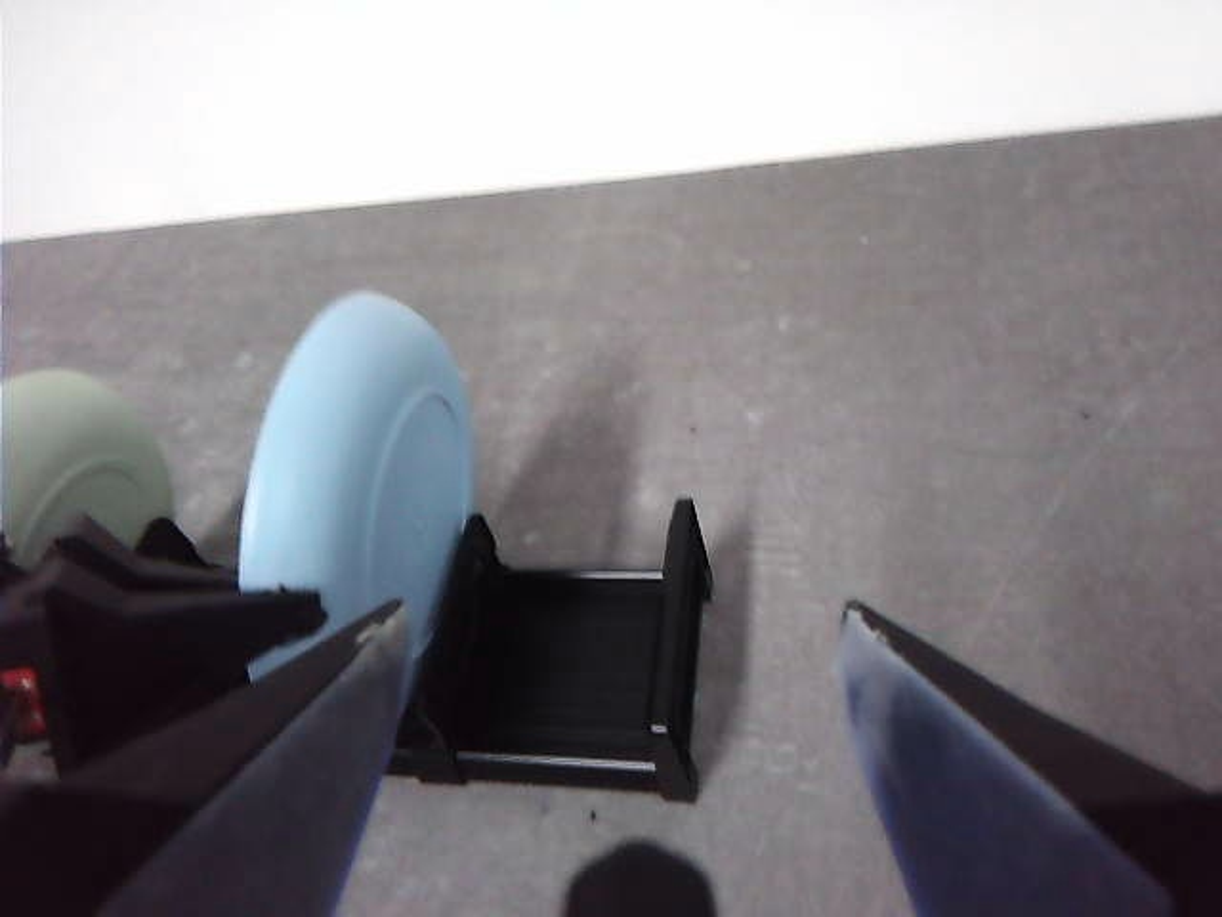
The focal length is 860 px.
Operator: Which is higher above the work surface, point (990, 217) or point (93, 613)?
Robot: point (93, 613)
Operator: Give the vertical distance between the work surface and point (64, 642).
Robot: about 0.223 m
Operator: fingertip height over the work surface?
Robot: about 0.293 m
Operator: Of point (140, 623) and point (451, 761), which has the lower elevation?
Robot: point (451, 761)
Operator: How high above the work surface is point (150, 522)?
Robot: about 0.077 m
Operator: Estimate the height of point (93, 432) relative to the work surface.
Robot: about 0.151 m
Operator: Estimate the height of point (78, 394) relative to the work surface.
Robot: about 0.164 m
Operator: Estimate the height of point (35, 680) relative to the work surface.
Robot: about 0.216 m
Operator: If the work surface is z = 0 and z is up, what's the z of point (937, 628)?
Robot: about 0.000 m
